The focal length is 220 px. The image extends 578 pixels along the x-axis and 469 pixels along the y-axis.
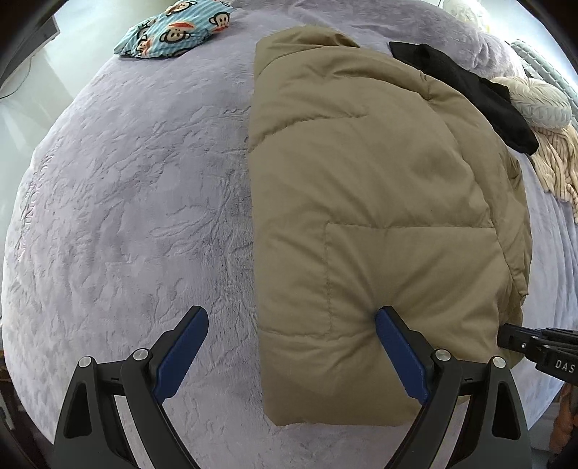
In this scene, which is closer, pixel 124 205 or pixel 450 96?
pixel 450 96

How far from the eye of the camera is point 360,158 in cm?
11.4

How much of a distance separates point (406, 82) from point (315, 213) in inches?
6.05

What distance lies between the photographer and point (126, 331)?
164 mm

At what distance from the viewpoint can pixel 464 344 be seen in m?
0.084

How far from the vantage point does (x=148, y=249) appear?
0.190 metres

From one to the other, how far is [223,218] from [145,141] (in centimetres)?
17.8

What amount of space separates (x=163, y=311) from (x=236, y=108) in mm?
259

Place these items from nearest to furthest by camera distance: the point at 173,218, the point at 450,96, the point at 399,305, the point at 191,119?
the point at 399,305
the point at 450,96
the point at 173,218
the point at 191,119

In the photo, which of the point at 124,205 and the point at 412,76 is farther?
the point at 124,205

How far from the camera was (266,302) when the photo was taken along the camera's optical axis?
0.391ft

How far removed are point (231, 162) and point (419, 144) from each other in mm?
183

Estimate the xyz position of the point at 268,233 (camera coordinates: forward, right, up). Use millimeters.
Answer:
(125, -12, 7)

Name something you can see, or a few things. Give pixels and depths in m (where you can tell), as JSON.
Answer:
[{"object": "bed", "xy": [126, 202], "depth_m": 0.204}, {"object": "blue monkey-print cloth", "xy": [176, 30]}, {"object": "tan puffer jacket", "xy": [379, 202], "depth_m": 0.108}, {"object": "black garment", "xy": [466, 94]}]

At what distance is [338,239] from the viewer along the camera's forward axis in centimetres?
10.7

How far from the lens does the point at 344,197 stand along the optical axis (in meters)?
0.111

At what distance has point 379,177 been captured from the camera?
0.110 meters

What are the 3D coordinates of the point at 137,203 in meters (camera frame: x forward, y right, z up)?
(0.204, -0.172, 0.048)
